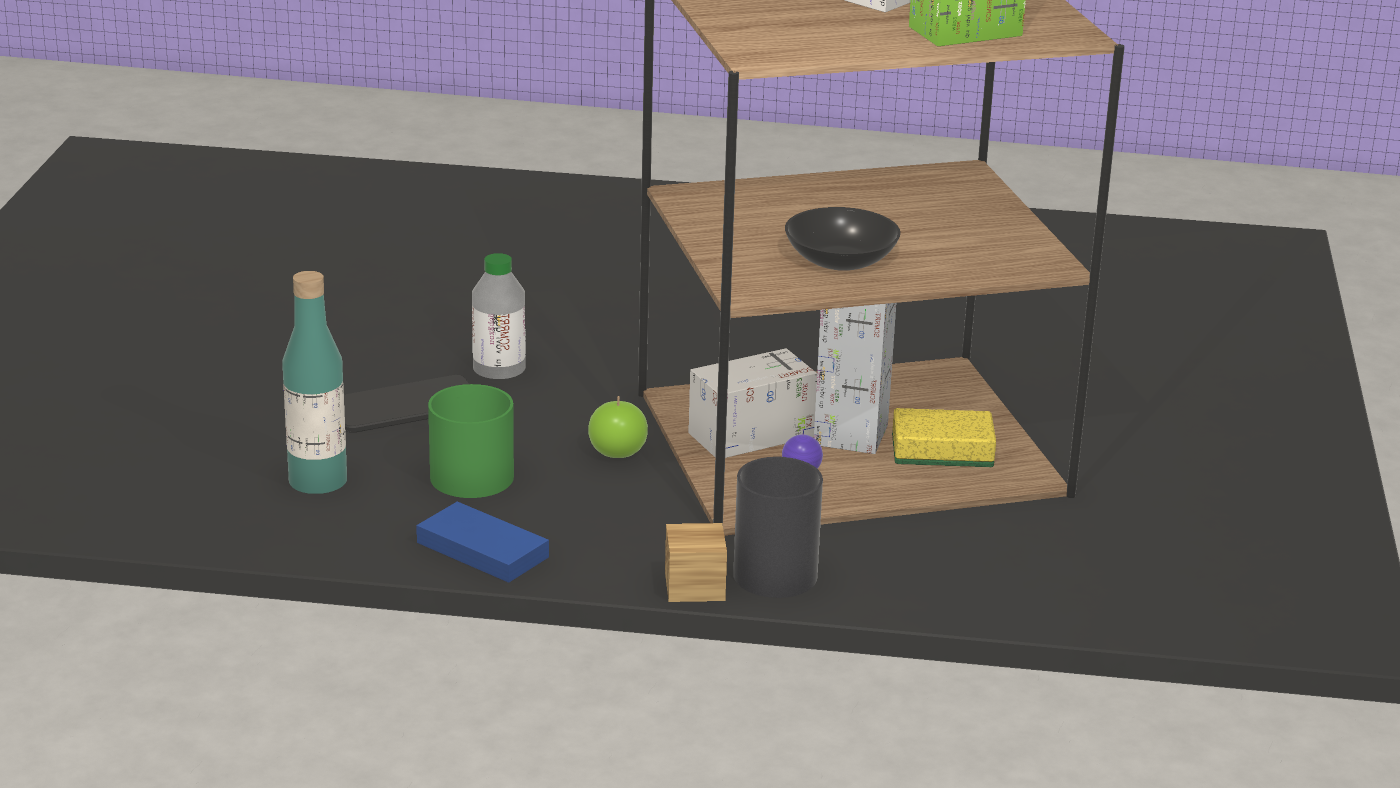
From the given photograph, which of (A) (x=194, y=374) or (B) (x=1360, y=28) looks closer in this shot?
(A) (x=194, y=374)

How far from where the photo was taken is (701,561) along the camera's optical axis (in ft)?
7.987

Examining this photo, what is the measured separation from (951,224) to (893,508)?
0.992 feet

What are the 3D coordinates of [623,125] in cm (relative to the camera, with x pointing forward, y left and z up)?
(590.2, 17.7, 62.1)

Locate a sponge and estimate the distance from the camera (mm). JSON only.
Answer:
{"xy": [943, 437], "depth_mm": 2679}

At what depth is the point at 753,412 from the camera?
2.685 metres

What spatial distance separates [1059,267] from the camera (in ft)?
8.400

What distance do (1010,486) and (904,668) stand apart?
4.314 feet

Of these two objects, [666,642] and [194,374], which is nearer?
[194,374]

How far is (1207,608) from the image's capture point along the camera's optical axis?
8.099ft

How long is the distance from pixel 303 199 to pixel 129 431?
2.104 feet

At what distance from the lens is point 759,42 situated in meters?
2.410

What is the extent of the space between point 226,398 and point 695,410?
52.2 cm

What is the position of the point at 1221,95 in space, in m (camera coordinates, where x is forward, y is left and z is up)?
(5.740, -1.173, 0.671)

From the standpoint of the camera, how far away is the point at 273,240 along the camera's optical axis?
317.3 centimetres

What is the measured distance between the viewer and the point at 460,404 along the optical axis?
2661 millimetres

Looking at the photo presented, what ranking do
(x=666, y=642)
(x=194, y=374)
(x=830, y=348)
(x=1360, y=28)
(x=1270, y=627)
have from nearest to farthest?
(x=1270, y=627) → (x=830, y=348) → (x=194, y=374) → (x=666, y=642) → (x=1360, y=28)

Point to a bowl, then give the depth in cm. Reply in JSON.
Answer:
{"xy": [842, 237], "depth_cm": 259.2}

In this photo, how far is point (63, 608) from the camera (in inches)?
158.13
